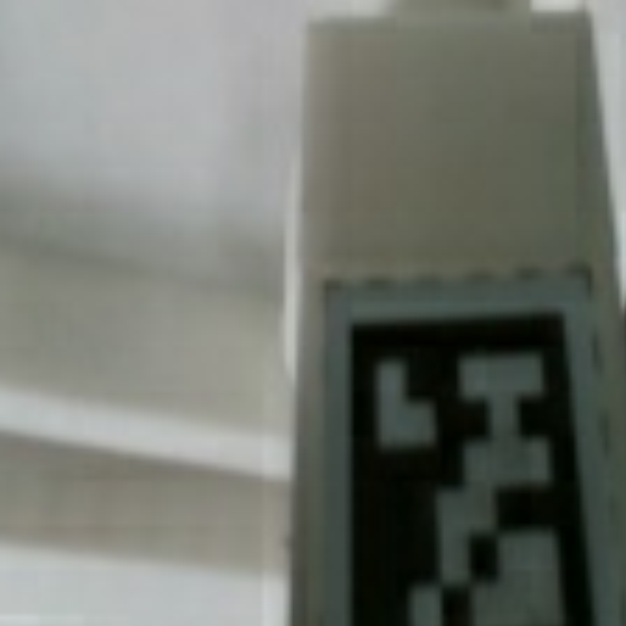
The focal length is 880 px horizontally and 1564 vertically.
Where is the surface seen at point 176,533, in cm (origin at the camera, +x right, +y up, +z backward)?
(-3.0, -2.7, -20.0)

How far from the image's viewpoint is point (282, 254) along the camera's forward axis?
0.197 meters

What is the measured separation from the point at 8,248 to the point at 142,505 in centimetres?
4.2

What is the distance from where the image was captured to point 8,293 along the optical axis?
191 mm

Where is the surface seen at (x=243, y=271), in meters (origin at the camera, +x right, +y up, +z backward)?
(-0.015, 0.005, -0.199)

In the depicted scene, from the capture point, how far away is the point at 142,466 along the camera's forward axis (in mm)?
204

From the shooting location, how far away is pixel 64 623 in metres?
0.204

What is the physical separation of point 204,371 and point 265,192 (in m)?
0.025

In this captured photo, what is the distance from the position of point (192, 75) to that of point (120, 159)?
20 millimetres

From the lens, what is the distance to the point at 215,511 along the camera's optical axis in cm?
20.3

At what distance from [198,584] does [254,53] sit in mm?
68

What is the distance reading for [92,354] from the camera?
0.187 meters

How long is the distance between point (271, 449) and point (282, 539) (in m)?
0.023

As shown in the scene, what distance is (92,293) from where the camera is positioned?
194 mm

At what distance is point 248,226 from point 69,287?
0.038 m

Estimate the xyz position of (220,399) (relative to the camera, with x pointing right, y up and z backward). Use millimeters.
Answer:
(-19, -10, -185)

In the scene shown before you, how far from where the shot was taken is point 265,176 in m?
0.189

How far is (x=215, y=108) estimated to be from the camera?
183mm
